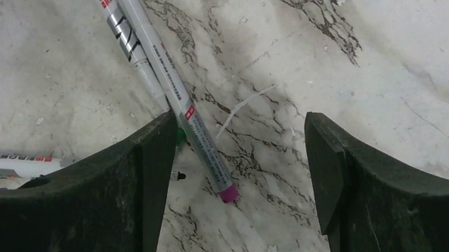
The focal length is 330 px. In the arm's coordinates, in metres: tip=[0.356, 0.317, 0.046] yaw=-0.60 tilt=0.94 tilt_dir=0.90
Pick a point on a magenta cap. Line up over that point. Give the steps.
Magenta cap: at (228, 195)
Spot straight below the gripper: (237, 115)
Error right in the picture ≈ -0.005 m
Error up in the picture ≈ -0.041 m
Picture right, in the arm's axes = (cos(yaw), sin(yaw)) = (cos(-0.60), sin(-0.60)) = (0.825, -0.565)
Picture up, in the arm's axes = (-sin(yaw), cos(yaw)) = (0.565, 0.825)
Move = error right × picture right + error up × picture up = -0.005 × (0.825, -0.565) + (-0.041) × (0.565, 0.825) = (-0.027, -0.031) m
Target = tip + move = (0.356, 0.317) + (-0.027, -0.031) = (0.329, 0.286) m
Length of the move = √((-0.027)² + (-0.031)²) = 0.041 m
Lined up already (within 0.02 m)? 0.041 ≥ 0.02, so no
